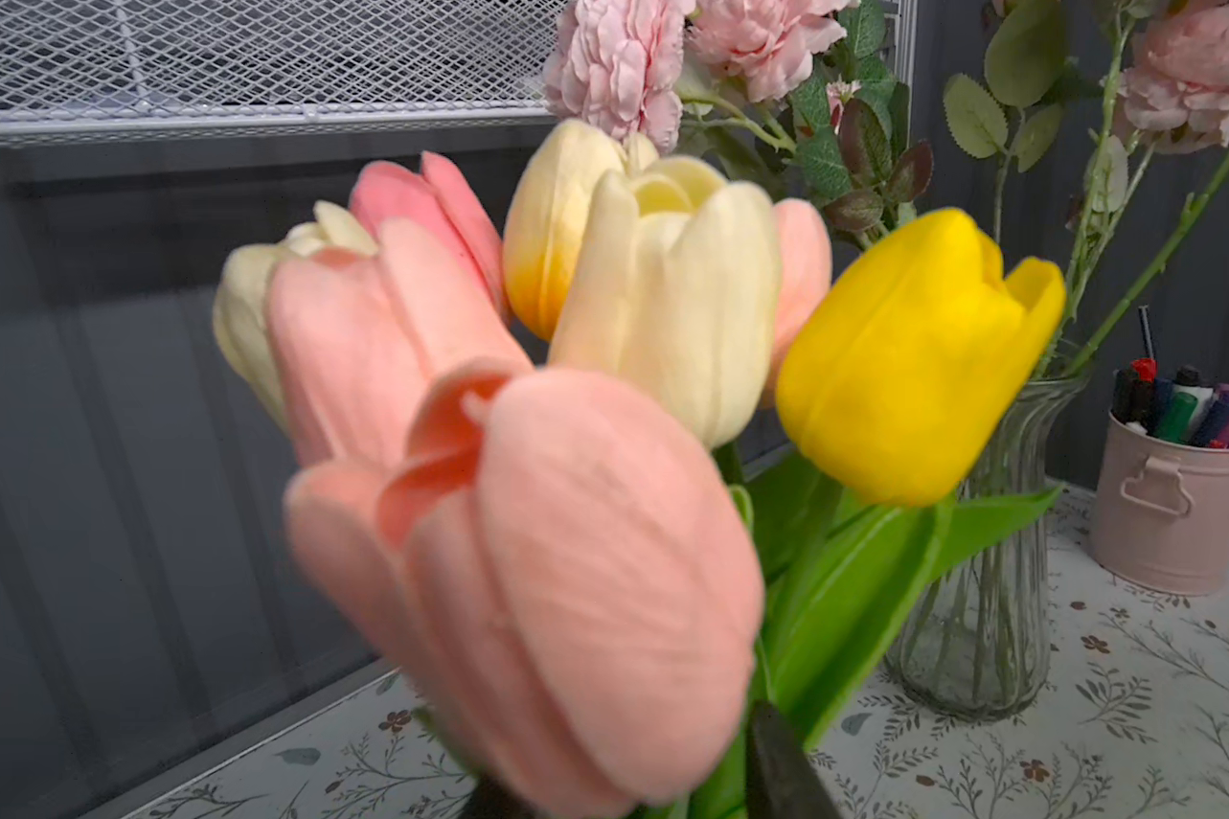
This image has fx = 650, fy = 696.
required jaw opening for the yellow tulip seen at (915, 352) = 3.2 cm
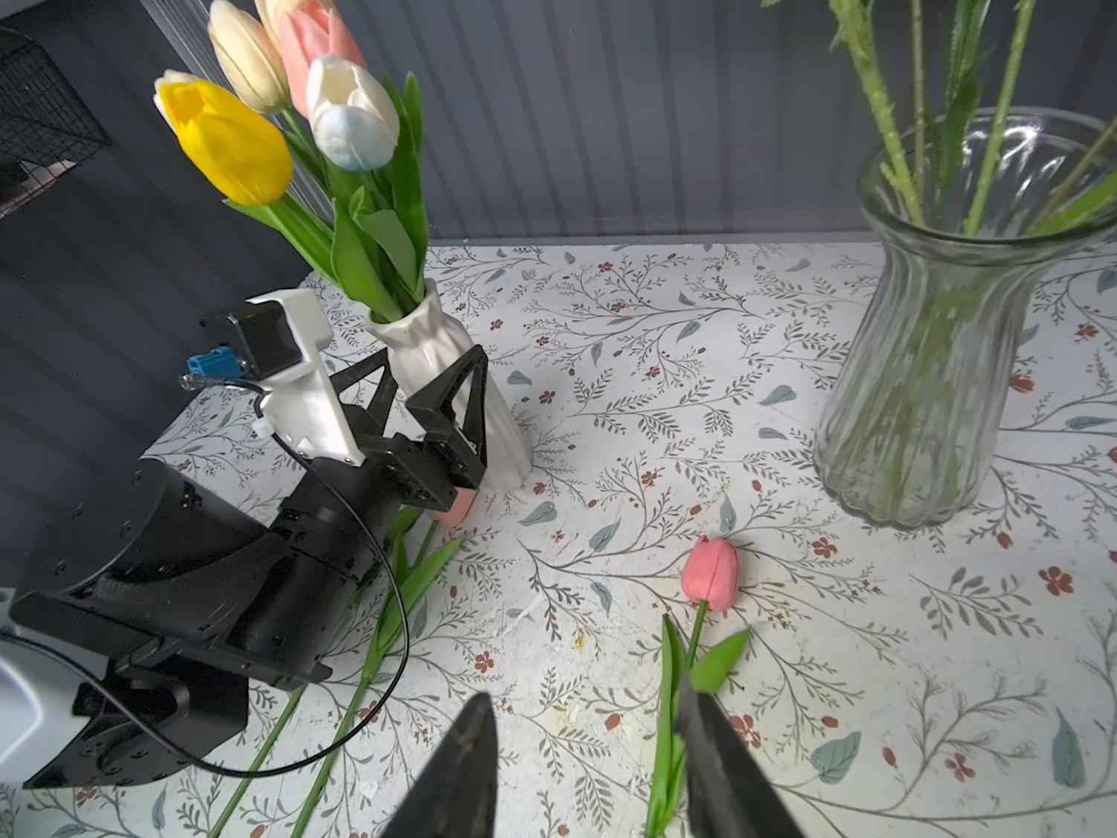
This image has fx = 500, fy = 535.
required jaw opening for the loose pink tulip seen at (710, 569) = 3.6 cm
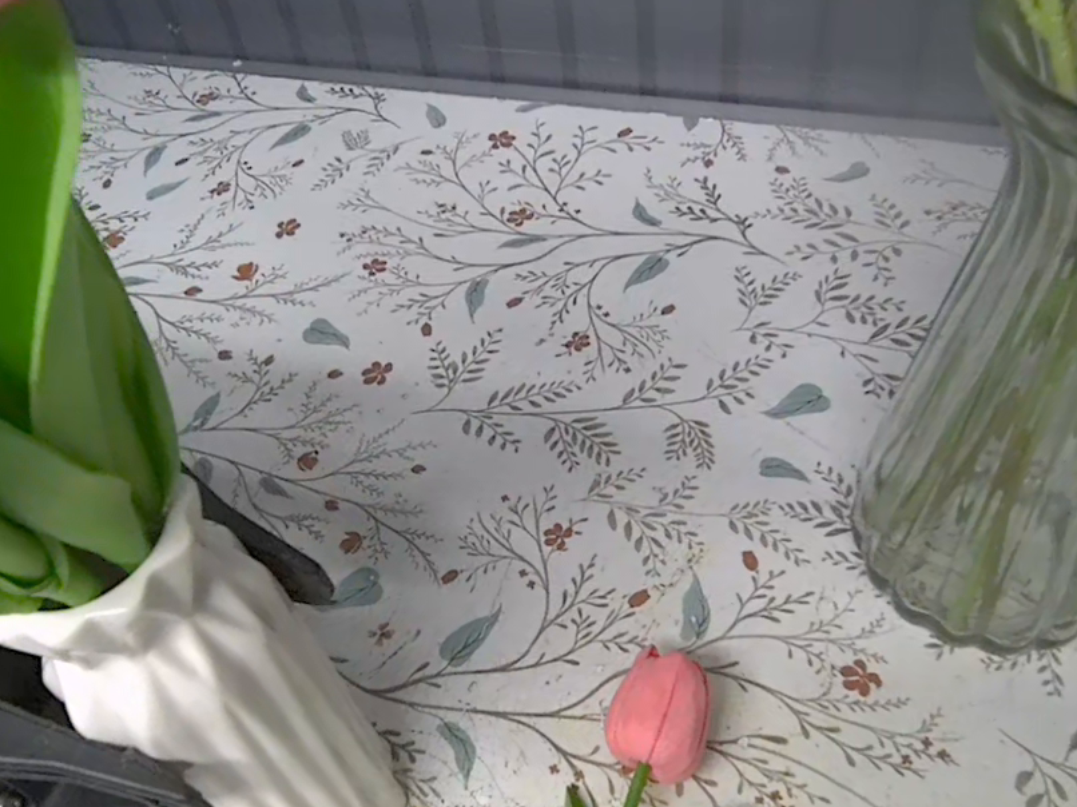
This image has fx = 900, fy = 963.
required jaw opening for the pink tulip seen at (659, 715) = 3.5 cm
